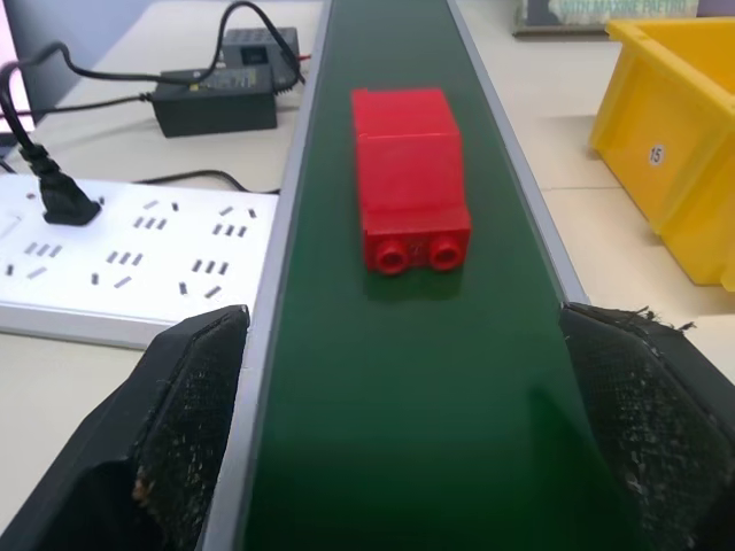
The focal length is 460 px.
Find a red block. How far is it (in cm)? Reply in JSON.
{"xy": [404, 172], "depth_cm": 13.1}
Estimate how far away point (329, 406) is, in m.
0.103
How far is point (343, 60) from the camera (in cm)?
23.7
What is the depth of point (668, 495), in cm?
6.4
